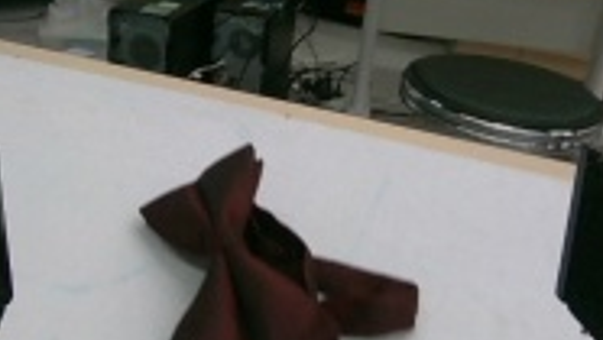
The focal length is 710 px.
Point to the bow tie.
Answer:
(257, 270)

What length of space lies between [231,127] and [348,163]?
7.1 centimetres

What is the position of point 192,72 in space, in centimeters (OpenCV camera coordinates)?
(-28.3, -25.2, 180.1)

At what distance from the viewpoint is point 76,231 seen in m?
0.294

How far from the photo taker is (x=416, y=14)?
6.258 ft

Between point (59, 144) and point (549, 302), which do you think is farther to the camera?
point (59, 144)

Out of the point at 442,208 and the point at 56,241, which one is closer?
the point at 56,241

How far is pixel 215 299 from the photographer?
0.236 meters

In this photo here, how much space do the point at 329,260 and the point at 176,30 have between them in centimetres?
147.7

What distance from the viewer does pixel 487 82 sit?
122.3cm

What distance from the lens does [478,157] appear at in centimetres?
44.6

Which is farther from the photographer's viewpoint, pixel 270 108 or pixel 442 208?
pixel 270 108

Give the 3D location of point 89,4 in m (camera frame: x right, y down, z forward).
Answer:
(-0.874, -0.681, 2.800)

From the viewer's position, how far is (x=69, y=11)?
2.714m

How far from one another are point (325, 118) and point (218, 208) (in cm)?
20.8

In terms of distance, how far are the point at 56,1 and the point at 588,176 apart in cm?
288.3

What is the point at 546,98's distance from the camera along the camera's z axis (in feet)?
3.870

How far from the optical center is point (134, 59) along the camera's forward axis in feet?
5.530
